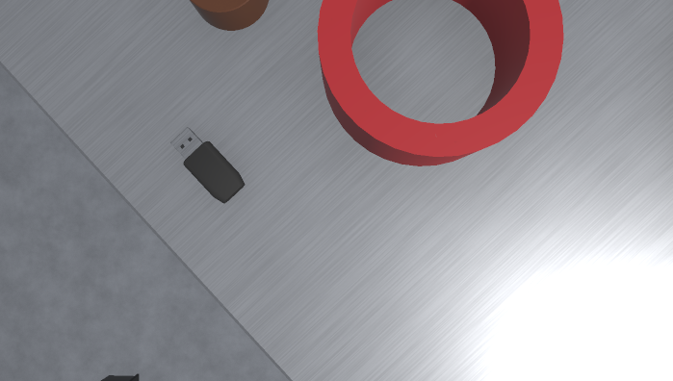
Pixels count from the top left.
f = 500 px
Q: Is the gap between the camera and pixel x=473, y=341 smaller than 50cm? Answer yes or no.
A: yes
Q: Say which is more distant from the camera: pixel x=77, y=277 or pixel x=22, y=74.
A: pixel x=77, y=277
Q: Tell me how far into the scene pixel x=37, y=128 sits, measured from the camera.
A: 117.2cm
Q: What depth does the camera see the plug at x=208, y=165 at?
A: 25.1cm
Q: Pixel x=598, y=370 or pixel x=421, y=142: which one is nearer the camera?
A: pixel x=421, y=142
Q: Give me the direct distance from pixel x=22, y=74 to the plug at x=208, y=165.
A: 11.2cm
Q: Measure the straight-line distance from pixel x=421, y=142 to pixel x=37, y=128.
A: 122.1cm
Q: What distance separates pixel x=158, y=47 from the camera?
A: 26.2cm
